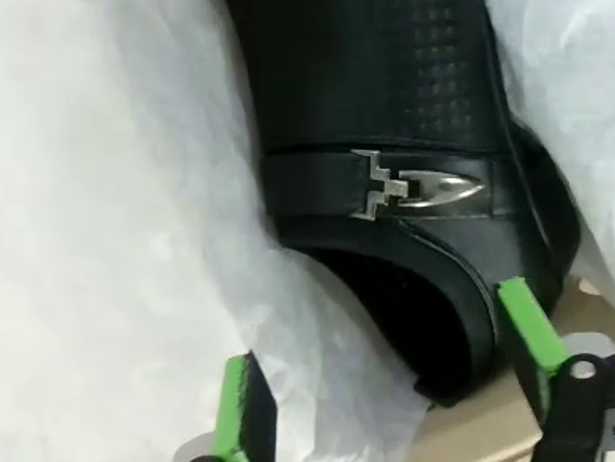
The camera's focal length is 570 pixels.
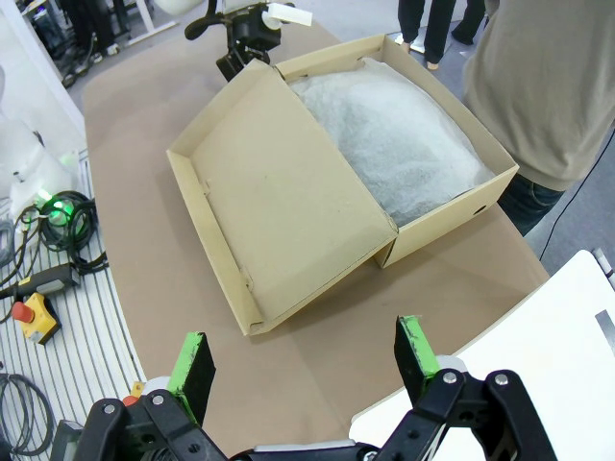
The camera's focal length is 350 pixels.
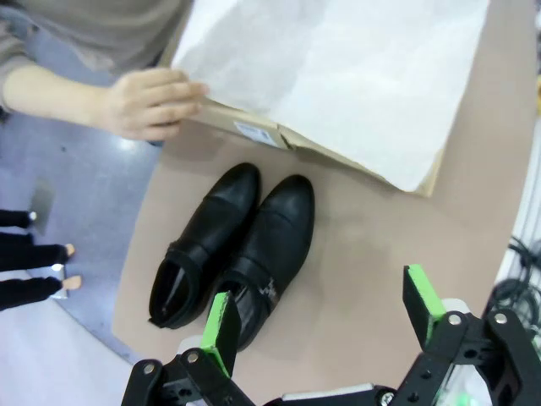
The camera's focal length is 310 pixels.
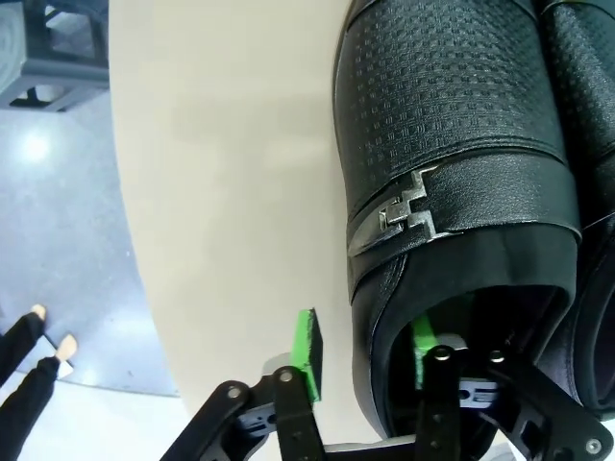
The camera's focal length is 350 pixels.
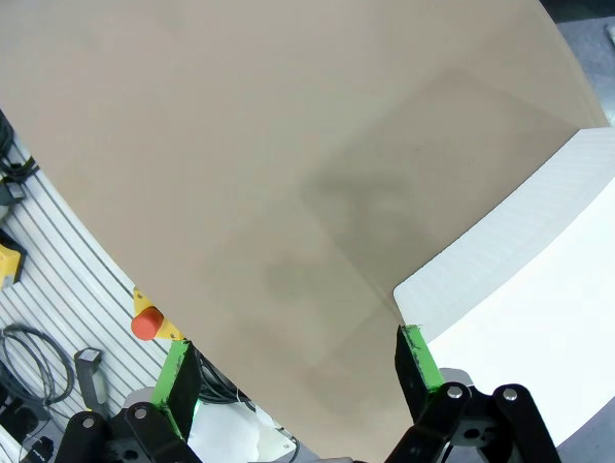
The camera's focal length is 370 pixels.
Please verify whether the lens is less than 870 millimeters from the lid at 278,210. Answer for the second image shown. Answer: yes
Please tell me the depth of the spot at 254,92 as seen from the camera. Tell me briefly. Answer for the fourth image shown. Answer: 155 millimeters or so.
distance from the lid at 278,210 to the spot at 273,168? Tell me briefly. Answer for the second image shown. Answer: 60 millimeters or so.
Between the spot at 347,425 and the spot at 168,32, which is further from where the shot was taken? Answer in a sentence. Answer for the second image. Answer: That would be the spot at 168,32.
